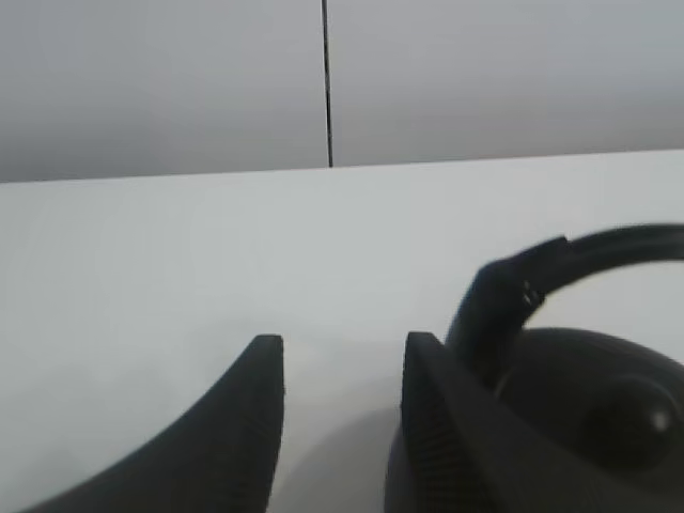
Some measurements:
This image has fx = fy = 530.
Input: What's the distance from my viewpoint to point (120, 495)? I need it in centimeters. Leave out the unit.
Output: 6.1
Input: What's the distance from my viewpoint to point (364, 258)? I need it in centimeters. Leave out the unit.
Output: 33.7
Input: What's the distance from my viewpoint to point (228, 259)? I need it in centimeters. Leave out the unit.
Output: 34.0
Input: What's the distance from my viewpoint to point (449, 273)? I need it in centimeters. Leave out the unit.
Output: 32.3
Input: What's the distance from my viewpoint to point (450, 251)? I need it in centimeters. Leave out the unit.
Output: 33.8
Input: What's the distance from my viewpoint to point (171, 348)? I need it in centimeters. Leave out the unit.
Output: 28.3
Input: Report the depth value at point (224, 408). I need it in centimeters. Leave out the unit.
Output: 8.5
Input: Q: distance between point (364, 258) and point (449, 273)? I need it in centimeters. Leave out the unit.
Output: 5.4
